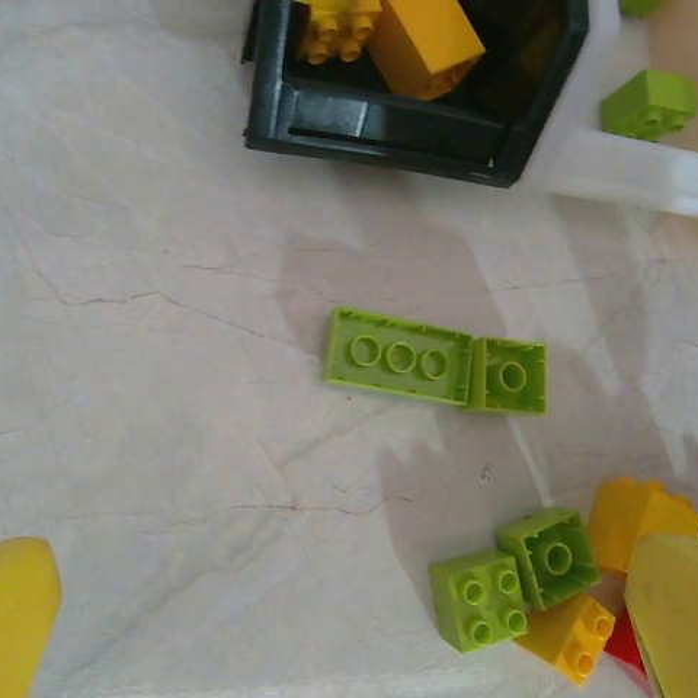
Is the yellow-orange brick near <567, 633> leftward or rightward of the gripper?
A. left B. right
B. right

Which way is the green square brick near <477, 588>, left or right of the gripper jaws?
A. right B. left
A. right

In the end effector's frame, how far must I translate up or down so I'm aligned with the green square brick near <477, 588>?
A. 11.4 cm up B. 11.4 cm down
B. 11.4 cm down

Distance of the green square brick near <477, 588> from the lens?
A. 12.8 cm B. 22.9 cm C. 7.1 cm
B. 22.9 cm

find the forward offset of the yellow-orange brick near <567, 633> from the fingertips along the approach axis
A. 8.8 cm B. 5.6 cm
A. 8.8 cm

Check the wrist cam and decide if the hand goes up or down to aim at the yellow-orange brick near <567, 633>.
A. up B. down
B. down

